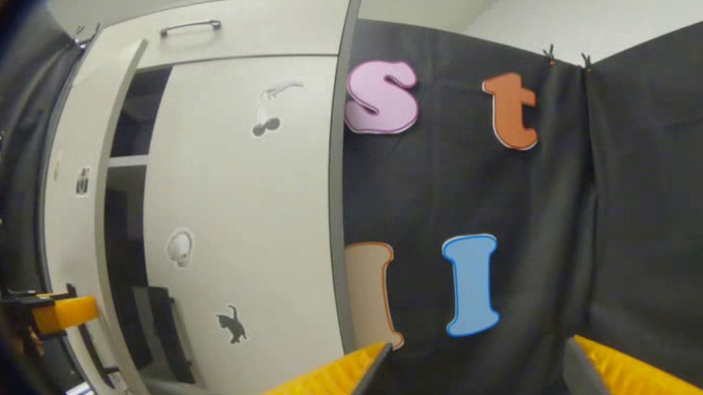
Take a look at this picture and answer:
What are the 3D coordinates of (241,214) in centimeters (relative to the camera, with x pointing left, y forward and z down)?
(13.7, 39.1, 2.2)

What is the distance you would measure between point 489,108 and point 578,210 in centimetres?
44.1

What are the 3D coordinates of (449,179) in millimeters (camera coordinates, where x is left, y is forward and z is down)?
(-247, 811, -53)

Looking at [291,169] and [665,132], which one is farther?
[665,132]

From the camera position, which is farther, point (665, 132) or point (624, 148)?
point (624, 148)

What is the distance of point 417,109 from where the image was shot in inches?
32.30

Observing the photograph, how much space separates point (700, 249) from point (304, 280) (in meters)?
0.860

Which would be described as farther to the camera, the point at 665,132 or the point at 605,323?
the point at 605,323

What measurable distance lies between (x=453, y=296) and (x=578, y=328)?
0.449 metres

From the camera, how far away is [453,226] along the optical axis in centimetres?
80.6

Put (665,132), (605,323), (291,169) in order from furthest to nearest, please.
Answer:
(605,323), (665,132), (291,169)

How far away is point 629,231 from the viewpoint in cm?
66.7

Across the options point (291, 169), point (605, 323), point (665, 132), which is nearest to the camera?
point (291, 169)

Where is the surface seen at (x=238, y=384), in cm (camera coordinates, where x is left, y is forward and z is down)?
(17.7, 35.9, 26.2)

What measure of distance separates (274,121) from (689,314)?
99.1 centimetres

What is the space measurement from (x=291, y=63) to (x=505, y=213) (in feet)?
2.245

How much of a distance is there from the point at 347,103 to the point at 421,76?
0.225 m

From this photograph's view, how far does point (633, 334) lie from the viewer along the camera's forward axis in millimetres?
588

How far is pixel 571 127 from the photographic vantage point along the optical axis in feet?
2.745

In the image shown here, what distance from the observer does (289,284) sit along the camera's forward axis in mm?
384

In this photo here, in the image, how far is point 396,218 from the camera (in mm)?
804

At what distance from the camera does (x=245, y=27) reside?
17.03 inches

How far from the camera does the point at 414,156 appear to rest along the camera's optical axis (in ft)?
2.674
